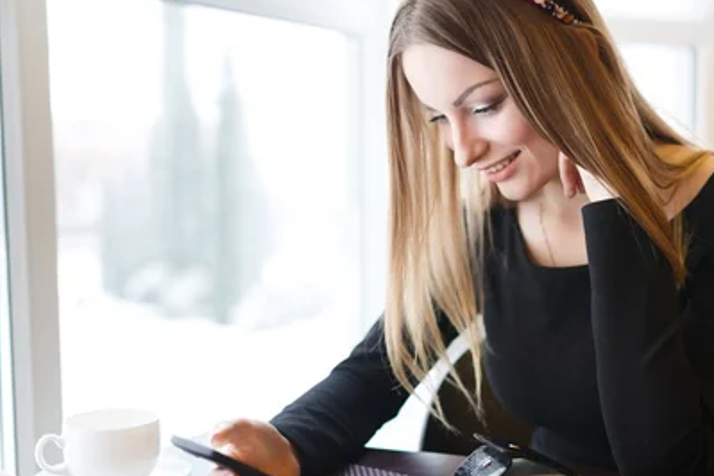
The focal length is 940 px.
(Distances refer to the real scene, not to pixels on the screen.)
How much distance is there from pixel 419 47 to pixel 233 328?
889mm

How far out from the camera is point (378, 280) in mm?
2060

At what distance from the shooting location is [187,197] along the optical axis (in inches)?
66.4

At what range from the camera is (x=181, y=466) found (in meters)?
1.03

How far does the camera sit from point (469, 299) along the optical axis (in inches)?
51.5

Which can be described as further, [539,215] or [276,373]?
[276,373]

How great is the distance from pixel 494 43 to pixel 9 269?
683mm

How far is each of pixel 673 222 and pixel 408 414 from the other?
101 cm

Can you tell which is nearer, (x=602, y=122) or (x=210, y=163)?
(x=602, y=122)

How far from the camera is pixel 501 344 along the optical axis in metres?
1.25

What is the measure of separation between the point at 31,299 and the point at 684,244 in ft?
2.69

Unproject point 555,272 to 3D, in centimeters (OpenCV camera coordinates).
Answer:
(26, 5, 121)

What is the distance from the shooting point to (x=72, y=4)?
1368 mm

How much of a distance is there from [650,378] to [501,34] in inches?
16.2

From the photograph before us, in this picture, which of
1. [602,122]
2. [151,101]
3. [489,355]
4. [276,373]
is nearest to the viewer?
[602,122]

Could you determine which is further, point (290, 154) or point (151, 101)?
point (290, 154)

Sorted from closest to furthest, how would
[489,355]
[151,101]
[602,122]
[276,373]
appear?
[602,122]
[489,355]
[151,101]
[276,373]

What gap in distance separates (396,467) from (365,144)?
1.18 meters

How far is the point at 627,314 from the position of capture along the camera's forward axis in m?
0.95

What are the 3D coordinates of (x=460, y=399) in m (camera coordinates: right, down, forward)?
(0.16, 0.25, 1.41)

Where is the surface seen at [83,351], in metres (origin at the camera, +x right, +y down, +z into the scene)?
(-0.41, 0.17, 1.44)

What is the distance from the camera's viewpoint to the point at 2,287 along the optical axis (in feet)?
4.09

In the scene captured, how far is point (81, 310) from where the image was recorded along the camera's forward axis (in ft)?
4.71
